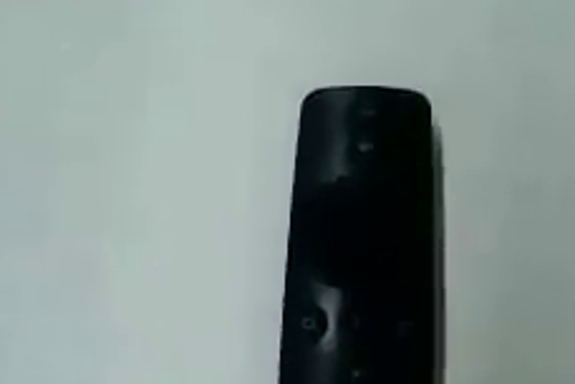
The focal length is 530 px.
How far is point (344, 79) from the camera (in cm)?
17.2
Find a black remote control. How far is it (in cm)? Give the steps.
Pixel: (356, 344)
Endpoints: (278, 370), (441, 376)
Apparent size = sqrt((441 - 278)^2 + (376 - 370)^2) = 163 px
Actual size: about 3.9 cm
Depth = focal length * actual size / apparent size = 530 * 3.9 / 163 = 12.7 cm
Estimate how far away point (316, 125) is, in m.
0.141
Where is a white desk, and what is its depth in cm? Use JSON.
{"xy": [29, 193], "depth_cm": 15.9}
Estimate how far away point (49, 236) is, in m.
0.153
